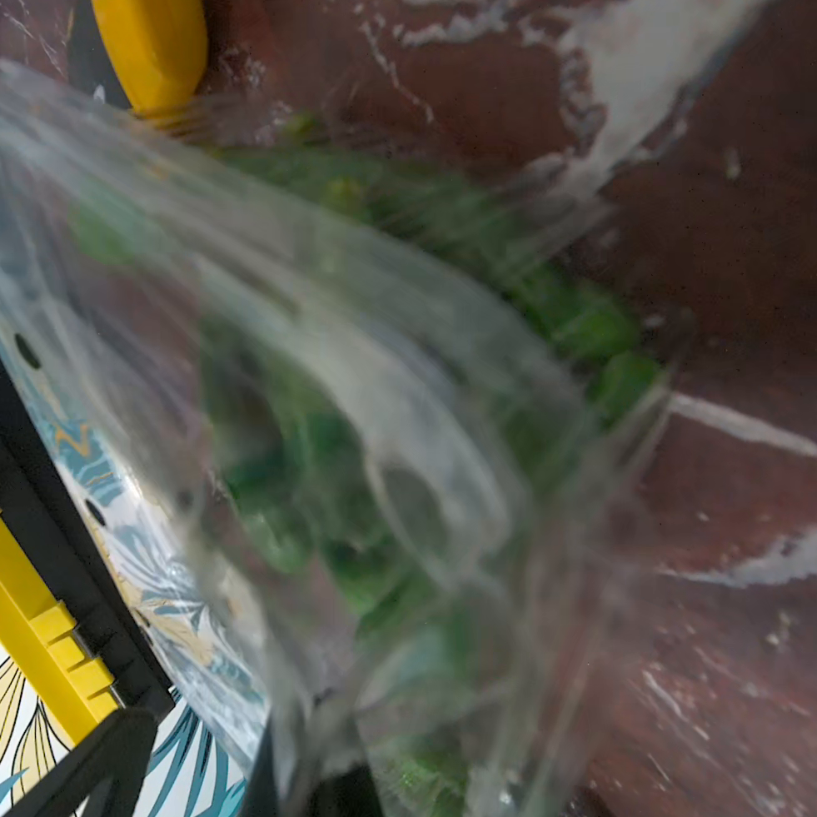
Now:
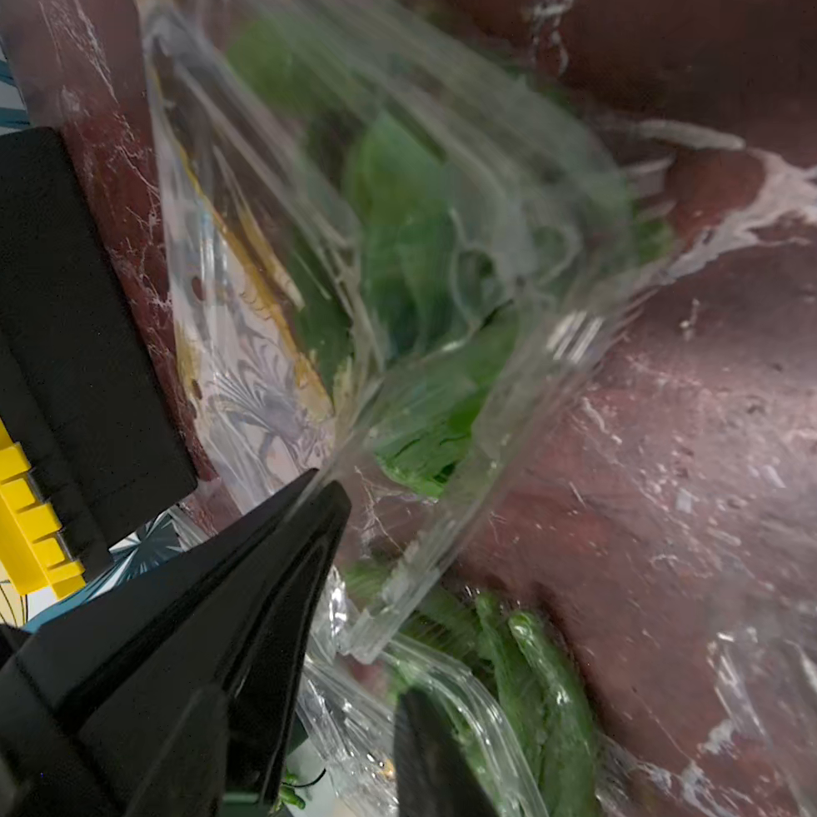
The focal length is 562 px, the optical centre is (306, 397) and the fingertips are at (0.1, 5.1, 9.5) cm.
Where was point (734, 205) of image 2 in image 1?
out of view
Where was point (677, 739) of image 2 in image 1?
out of view
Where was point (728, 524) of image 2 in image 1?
out of view
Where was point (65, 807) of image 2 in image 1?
out of view
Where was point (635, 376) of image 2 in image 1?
[712, 674]
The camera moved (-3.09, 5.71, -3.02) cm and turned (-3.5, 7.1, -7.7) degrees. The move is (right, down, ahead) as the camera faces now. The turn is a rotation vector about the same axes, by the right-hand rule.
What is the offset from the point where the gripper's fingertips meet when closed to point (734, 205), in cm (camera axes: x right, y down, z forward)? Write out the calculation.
In image 1: out of view, so can't triangulate
Depth: about 11.7 cm
Right of the camera: about 9.0 cm
Down from the camera: about -3.7 cm
From the fingertips = (right, down, depth) - fingertips = (9.0, -3.7, 11.7) - (0.1, 5.1, 9.5) = (8.9, -8.8, 2.2) cm
Would closing now pinch that exact spot? no
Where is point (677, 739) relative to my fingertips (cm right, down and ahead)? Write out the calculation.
In image 1: out of view, so can't triangulate
Depth: about 19.4 cm
Right of the camera: about 12.9 cm
Down from the camera: about 11.0 cm
From the fingertips = (right, down, depth) - fingertips = (12.9, 11.0, 19.4) - (0.1, 5.1, 9.5) = (12.8, 5.9, 9.9) cm
Would closing now pinch that exact spot? no
